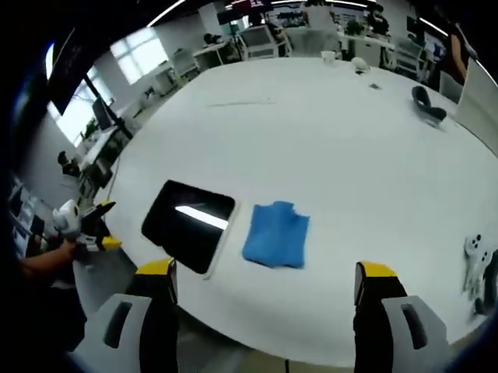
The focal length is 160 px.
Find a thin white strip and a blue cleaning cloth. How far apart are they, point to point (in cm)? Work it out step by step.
Thin white strip: pixel (187, 210), depth ≈ 32.2 cm
Blue cleaning cloth: pixel (274, 244), depth ≈ 23.2 cm
Difference across the image ≈ 17.6 cm
Depth difference = 32.2 − 23.2 = 9.0 cm
Distance = √(difference across the image² + depth difference²) = √(17.6² + 9.0²) = 19.8 cm
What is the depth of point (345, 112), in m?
0.39
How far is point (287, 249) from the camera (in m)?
0.23
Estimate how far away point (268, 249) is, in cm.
23.0
